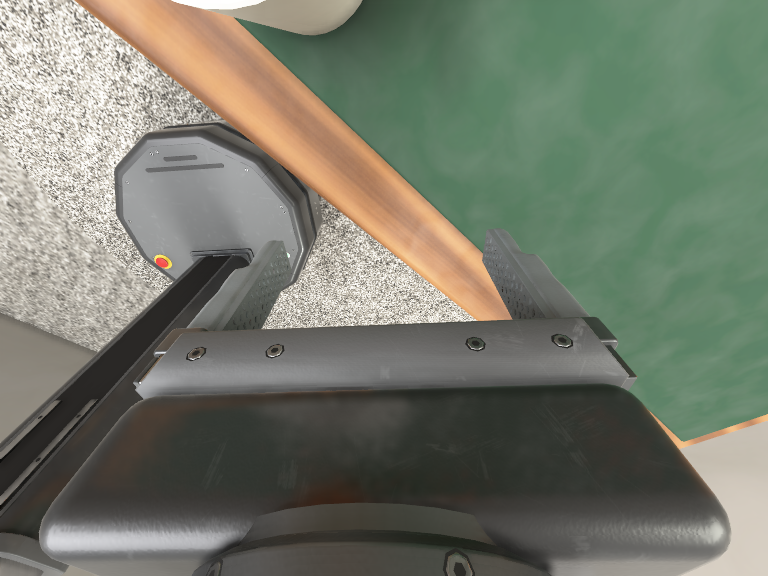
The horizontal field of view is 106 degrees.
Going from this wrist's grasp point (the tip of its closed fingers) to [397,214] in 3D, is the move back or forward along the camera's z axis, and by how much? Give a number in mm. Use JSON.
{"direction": "forward", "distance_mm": 108}

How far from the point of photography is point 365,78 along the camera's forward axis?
0.669ft

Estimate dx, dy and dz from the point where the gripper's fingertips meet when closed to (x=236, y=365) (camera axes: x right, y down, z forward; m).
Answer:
(-0.036, 0.040, -0.092)

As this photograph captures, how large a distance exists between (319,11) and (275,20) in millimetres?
24

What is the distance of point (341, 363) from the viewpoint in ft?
0.225

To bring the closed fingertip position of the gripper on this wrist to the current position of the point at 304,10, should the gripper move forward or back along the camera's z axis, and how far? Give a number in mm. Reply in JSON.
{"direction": "back", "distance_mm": 48}

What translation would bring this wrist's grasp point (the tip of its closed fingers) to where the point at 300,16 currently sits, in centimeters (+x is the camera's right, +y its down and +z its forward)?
(-3.5, -9.3, -4.1)

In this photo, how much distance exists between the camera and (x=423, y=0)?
0.181 meters

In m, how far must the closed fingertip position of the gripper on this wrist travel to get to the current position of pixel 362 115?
0.123

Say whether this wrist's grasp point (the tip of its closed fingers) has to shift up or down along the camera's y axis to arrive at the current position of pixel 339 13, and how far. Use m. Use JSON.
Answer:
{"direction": "up", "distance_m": 0.127}

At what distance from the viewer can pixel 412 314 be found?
1.314 metres

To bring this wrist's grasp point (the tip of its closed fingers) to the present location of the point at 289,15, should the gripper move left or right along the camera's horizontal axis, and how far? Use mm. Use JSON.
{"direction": "left", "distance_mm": 37}

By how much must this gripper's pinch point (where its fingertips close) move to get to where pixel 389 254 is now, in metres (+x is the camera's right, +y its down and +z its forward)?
(0.022, -0.111, 0.972)

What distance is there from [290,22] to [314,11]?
1.2 cm

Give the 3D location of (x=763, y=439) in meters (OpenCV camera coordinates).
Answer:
(1.408, 0.562, 1.069)

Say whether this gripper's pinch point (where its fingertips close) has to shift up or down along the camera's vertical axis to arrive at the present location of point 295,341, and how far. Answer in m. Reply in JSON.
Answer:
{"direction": "down", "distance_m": 0.035}

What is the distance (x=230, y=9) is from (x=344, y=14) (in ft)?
0.360

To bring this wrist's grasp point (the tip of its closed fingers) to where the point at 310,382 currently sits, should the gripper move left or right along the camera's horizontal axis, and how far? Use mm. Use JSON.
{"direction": "left", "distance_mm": 17}

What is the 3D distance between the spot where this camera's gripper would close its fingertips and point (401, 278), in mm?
1041

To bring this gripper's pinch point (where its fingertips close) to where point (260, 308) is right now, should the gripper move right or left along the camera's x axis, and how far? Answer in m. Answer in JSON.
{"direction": "left", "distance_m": 0.055}
